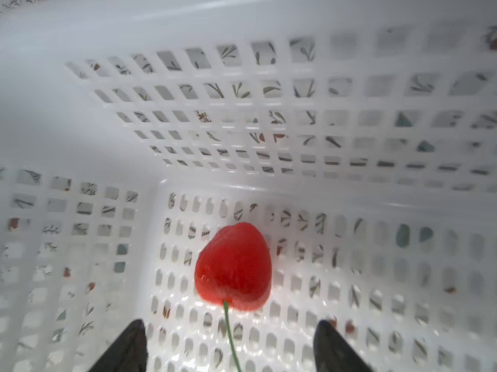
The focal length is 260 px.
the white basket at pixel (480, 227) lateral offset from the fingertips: 11 centimetres right
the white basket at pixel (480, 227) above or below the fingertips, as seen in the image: above
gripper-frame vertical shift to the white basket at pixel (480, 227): 2 centimetres up
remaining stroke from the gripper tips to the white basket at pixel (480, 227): 4 centimetres
